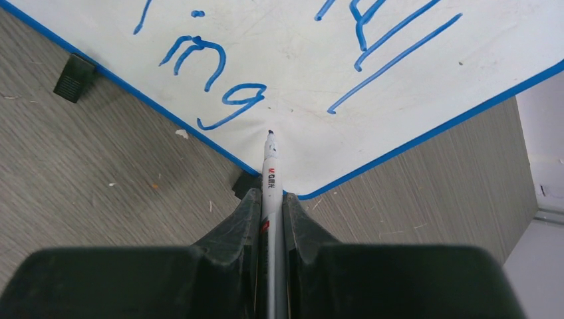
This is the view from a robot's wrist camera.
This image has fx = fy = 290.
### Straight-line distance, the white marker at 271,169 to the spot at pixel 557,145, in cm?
63.2

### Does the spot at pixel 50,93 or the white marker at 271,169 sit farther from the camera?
spot at pixel 50,93

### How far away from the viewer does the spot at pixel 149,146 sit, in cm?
21.9

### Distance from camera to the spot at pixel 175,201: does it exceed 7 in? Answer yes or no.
Yes.

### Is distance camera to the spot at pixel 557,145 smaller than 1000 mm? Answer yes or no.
Yes.

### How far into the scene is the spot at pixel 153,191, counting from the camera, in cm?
22.3

